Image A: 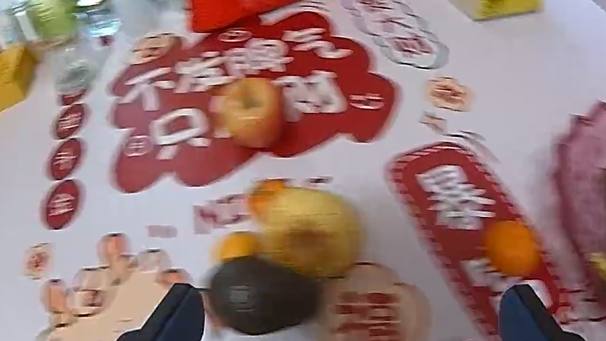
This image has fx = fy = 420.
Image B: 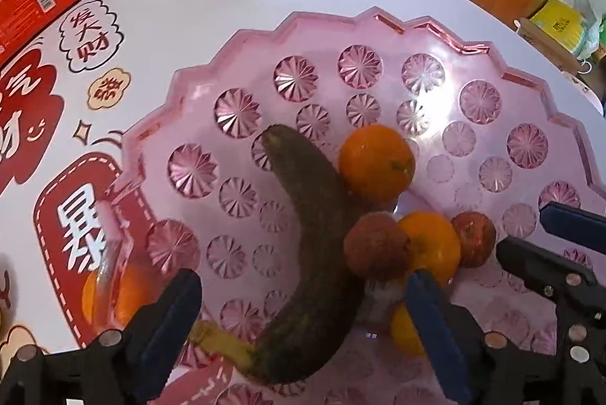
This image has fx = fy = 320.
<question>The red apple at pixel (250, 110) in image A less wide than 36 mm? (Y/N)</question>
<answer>N</answer>
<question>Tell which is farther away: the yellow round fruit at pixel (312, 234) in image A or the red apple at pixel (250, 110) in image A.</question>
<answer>The red apple</answer>
